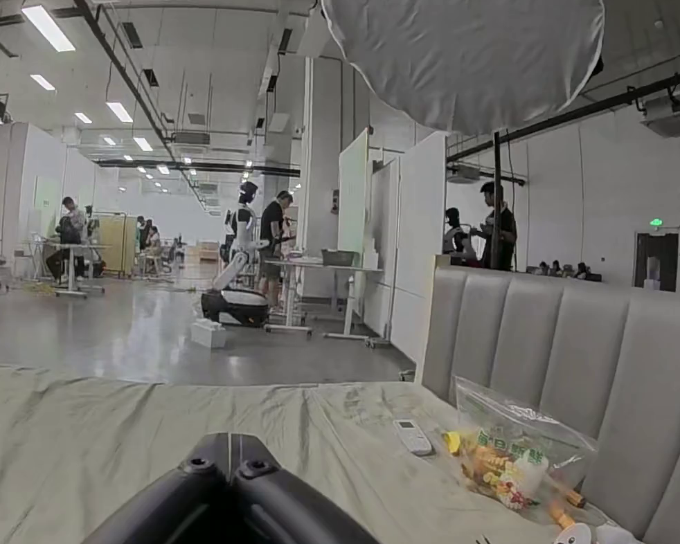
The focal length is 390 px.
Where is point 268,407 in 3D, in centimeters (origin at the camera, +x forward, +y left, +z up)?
(89.1, 16.0, -32.3)

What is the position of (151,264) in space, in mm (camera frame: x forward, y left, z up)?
(6284, 3249, 129)

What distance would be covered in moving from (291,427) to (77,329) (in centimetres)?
322.4

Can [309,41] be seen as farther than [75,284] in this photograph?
No

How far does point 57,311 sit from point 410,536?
4456 millimetres

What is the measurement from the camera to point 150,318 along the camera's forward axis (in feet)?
12.685

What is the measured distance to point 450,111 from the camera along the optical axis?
3.867ft

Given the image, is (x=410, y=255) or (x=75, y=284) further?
(x=75, y=284)

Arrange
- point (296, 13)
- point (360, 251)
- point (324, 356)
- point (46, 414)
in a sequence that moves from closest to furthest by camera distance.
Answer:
point (46, 414)
point (324, 356)
point (360, 251)
point (296, 13)

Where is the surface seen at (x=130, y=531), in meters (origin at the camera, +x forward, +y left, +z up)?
(0.055, 0.035, -0.049)

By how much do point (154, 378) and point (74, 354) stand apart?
0.795 meters

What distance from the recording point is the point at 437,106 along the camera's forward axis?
46.55 inches

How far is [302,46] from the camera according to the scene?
180.34 inches

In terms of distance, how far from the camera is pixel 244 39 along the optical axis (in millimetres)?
6022

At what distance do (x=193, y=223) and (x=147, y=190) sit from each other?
1.070 meters

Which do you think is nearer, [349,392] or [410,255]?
[349,392]

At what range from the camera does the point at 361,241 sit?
4.093 metres

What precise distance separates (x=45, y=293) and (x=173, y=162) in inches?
130.15

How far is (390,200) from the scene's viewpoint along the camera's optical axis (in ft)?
12.581

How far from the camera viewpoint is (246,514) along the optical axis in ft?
0.253

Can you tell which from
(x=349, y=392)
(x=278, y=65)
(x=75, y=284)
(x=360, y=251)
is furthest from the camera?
(x=278, y=65)

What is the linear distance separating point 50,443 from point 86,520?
234 mm

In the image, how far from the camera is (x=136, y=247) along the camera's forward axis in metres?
6.115
